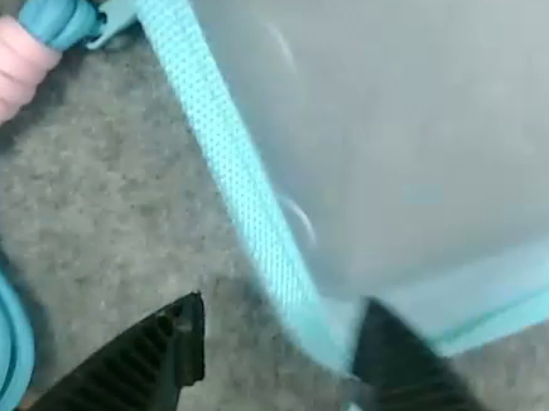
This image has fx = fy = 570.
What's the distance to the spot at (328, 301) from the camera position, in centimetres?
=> 15.9 cm
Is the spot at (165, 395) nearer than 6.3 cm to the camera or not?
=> no
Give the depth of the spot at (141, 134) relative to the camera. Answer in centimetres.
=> 13.8 cm
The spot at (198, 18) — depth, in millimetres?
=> 129 mm
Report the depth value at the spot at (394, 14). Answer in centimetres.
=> 13.3 cm
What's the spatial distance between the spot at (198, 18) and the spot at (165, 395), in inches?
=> 3.2 in
